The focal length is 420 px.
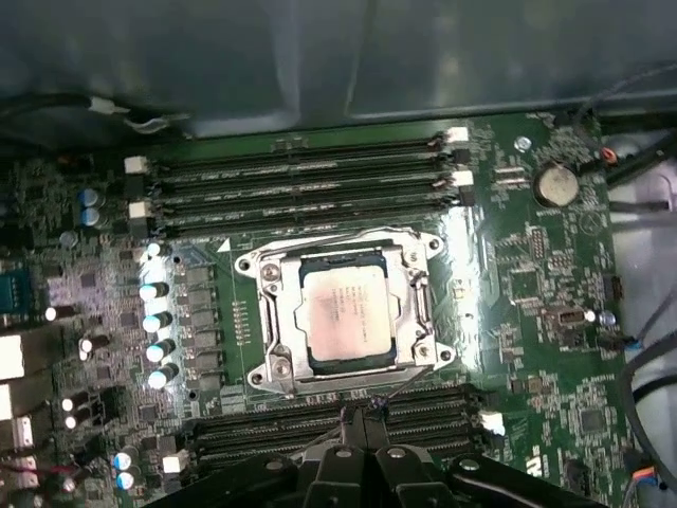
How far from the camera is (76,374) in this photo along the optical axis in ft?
0.66

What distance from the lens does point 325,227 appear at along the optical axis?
210 millimetres

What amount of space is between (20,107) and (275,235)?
0.11 m

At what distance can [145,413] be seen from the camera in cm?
20.4

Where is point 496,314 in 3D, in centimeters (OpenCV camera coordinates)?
(8.2, 2.8, 21.6)

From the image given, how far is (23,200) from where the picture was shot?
0.20 meters

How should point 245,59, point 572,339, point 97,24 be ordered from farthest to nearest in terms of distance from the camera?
point 572,339 > point 245,59 > point 97,24

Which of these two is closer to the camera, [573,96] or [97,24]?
[97,24]

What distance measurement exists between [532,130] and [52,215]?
0.807ft

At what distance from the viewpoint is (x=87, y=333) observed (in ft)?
0.66

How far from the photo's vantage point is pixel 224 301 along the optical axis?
0.21 metres

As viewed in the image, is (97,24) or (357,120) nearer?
(97,24)

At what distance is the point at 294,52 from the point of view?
13.8 centimetres

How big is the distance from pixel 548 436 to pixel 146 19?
0.25 metres

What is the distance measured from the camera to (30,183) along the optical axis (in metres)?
0.20

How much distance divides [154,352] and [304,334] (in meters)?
0.07

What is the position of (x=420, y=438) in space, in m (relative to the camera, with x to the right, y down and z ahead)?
(0.041, 0.089, 0.208)
